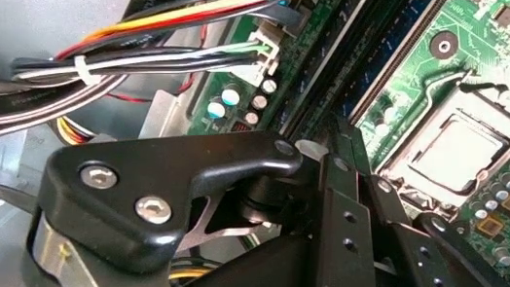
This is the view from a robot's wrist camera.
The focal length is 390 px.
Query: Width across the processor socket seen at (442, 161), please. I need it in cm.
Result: 6.0
